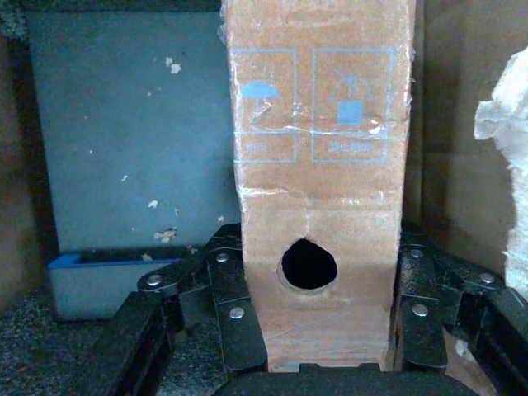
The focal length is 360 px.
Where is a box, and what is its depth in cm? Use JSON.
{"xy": [319, 53], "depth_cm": 9.9}
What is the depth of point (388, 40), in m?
0.098
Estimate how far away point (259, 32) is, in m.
0.098
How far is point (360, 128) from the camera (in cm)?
10.4
